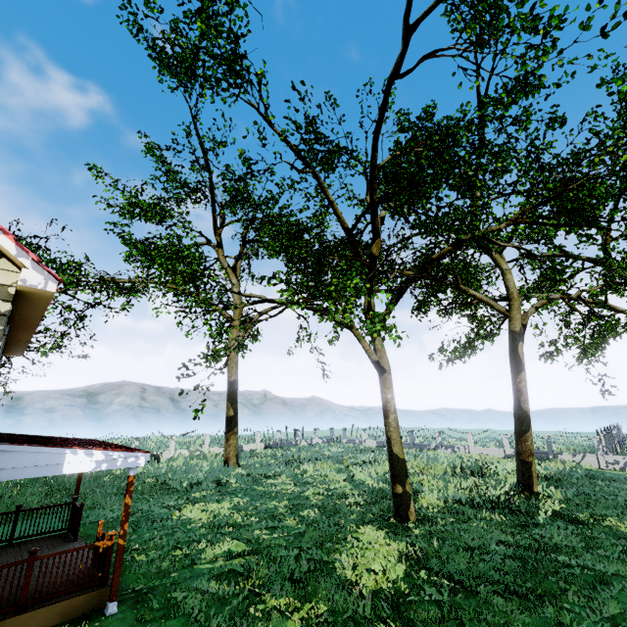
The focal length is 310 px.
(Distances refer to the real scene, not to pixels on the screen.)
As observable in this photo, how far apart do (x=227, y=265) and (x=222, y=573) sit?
2375cm

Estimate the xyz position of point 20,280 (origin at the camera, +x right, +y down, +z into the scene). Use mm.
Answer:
(-4789, -536, 5117)

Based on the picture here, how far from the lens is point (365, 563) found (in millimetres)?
8930

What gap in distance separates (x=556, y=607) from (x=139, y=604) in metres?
9.26

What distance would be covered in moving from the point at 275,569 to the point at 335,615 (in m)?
2.57

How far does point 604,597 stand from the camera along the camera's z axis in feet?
23.8

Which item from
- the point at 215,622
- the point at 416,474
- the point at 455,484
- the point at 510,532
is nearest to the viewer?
the point at 215,622

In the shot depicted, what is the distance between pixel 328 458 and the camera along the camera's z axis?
93.2 feet

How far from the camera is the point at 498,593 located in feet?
24.4

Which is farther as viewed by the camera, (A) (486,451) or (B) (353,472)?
(A) (486,451)

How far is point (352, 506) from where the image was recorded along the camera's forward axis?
14.3 meters

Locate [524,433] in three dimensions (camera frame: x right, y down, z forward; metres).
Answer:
(11.10, 6.31, 16.48)

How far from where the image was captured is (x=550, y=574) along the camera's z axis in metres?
8.28

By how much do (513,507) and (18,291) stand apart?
18262 millimetres

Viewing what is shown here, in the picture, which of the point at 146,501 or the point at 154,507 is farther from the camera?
the point at 146,501

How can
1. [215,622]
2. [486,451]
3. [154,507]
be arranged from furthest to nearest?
[486,451]
[154,507]
[215,622]

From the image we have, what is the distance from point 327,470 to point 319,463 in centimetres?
154

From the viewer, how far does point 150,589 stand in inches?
303

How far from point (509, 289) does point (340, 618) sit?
18394mm

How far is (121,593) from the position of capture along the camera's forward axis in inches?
297

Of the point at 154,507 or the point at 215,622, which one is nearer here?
the point at 215,622

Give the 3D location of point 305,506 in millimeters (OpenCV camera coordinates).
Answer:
(-382, 8887, 14398)

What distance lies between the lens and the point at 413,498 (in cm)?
1512
